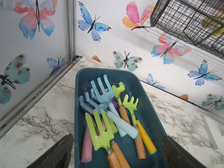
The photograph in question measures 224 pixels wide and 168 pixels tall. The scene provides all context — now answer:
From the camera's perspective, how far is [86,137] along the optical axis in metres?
0.25

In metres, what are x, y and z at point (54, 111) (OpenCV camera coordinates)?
(-0.173, 0.079, 0.292)

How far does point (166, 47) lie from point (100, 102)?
0.34m

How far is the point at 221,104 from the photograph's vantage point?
0.48 meters

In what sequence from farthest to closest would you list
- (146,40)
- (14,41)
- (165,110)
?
(165,110)
(146,40)
(14,41)

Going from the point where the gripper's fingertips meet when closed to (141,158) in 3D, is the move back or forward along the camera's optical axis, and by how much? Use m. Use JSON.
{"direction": "forward", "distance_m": 0.161}

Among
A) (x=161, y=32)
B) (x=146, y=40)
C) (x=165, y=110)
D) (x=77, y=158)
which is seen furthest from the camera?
(x=165, y=110)

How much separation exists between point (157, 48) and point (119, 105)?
0.902 ft

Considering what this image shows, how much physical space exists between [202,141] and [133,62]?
428 mm

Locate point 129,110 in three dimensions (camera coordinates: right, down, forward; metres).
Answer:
(0.066, 0.092, 0.346)

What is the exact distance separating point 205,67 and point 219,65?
1.77 inches

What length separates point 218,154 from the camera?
34.3 centimetres

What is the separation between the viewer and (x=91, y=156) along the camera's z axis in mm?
232

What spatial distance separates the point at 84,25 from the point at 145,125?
1.476 feet

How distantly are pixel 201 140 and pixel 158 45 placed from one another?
40.7 cm

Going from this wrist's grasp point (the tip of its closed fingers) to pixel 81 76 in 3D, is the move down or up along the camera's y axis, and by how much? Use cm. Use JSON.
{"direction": "up", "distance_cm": 7.8}

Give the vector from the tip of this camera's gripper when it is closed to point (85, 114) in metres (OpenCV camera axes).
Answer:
(-0.073, 0.024, 0.158)

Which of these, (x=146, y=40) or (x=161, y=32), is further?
(x=146, y=40)

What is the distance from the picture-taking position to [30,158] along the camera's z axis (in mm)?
217

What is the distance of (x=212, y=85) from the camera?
442 mm

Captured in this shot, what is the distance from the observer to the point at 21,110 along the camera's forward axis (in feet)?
0.97

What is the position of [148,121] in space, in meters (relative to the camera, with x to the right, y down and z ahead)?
(0.128, 0.121, 0.322)

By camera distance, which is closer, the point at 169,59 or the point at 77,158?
the point at 77,158

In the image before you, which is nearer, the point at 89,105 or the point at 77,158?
the point at 77,158

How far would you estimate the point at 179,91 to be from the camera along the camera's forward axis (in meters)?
0.51

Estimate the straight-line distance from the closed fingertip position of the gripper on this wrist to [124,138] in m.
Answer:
0.23

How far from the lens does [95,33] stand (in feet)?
1.38
